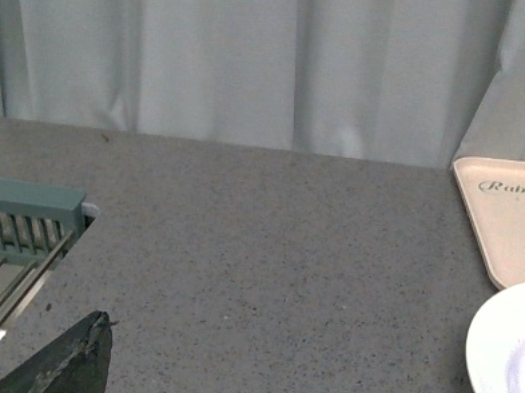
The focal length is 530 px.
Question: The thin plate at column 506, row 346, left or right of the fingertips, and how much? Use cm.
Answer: 15.7 to the right

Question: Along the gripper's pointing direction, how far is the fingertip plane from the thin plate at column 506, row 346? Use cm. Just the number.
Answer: 21.6

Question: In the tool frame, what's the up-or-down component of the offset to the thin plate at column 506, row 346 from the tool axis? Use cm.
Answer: 19.6 down

